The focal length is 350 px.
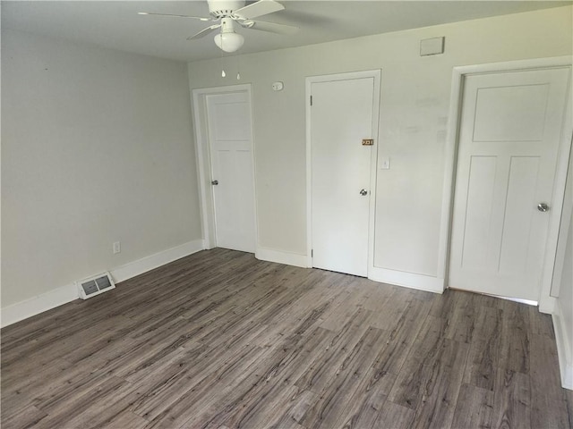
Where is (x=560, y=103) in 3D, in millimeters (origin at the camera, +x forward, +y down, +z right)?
(2857, -902, 2220)

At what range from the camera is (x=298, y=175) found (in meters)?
4.11

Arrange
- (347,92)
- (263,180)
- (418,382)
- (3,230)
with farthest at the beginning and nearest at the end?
1. (263,180)
2. (347,92)
3. (3,230)
4. (418,382)

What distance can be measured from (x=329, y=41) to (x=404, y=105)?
101 centimetres

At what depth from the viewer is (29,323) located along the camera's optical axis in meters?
3.12

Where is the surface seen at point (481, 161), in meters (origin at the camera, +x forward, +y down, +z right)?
(3.23, -0.49, 1.78)

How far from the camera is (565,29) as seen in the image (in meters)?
2.69

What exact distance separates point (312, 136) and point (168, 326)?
95.2 inches

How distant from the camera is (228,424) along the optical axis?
6.57ft

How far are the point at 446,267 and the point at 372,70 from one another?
6.84ft

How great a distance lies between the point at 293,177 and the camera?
4156 millimetres

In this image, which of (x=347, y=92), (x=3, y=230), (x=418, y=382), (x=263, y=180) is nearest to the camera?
(x=418, y=382)

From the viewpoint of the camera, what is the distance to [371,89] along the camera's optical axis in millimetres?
3512

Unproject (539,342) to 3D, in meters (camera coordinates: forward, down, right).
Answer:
(2.69, 0.98, 1.92)

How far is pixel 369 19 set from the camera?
2859mm

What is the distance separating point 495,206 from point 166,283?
3.42 m

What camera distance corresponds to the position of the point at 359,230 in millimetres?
3875

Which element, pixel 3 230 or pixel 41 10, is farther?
pixel 3 230

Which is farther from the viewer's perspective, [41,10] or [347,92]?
[347,92]

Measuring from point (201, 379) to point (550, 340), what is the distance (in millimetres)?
2611

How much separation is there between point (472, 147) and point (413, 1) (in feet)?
4.64

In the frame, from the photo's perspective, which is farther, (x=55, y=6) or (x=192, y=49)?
(x=192, y=49)

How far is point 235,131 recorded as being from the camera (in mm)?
4629
